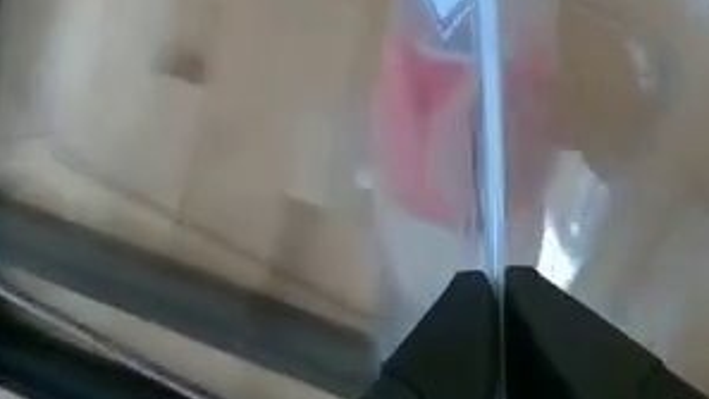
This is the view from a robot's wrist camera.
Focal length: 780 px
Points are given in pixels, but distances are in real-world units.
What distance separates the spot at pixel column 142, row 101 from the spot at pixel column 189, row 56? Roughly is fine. around 1 in
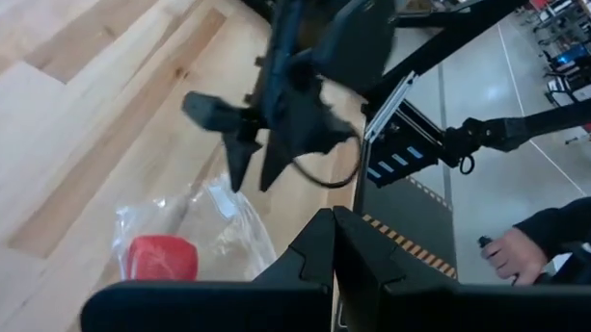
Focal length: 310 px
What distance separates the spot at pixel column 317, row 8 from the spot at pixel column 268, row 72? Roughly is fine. around 3 in
